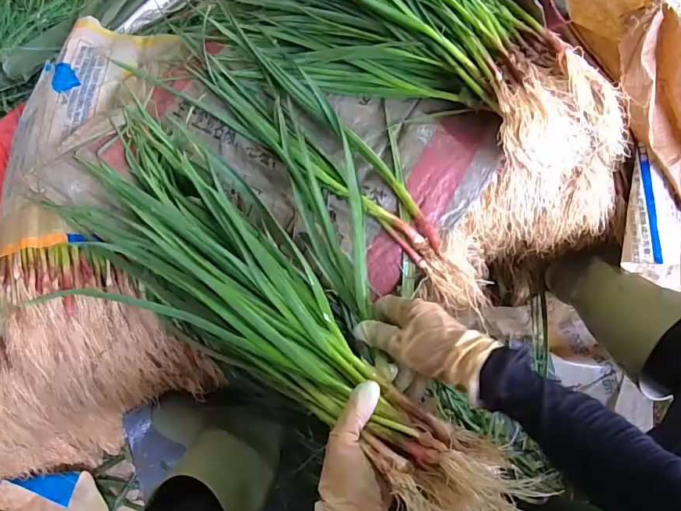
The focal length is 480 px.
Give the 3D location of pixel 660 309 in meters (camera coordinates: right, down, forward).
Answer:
(0.393, 0.055, 0.497)

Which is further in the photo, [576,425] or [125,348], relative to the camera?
[125,348]

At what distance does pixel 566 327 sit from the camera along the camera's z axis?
2.482 ft

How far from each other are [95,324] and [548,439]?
0.506 m

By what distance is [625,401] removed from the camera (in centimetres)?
66.8

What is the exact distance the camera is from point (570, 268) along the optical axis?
729mm

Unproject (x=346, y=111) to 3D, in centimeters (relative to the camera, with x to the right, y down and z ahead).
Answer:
(0.5, -18.7, 60.6)

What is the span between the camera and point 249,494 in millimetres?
462

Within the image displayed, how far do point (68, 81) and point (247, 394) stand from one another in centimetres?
55.2

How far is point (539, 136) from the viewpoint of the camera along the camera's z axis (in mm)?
497

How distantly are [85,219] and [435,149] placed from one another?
43.2cm

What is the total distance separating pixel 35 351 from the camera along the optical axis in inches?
19.85

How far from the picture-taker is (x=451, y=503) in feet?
1.142

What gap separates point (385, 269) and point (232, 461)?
27.9 cm

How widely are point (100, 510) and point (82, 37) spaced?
2.608ft

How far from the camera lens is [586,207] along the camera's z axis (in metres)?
0.597

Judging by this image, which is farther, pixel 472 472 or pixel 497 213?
pixel 497 213

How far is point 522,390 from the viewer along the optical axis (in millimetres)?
345

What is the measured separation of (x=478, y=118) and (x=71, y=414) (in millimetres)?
675

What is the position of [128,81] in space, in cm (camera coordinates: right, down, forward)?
(-32.0, -26.8, 64.2)

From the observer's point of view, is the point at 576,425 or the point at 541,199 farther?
the point at 541,199
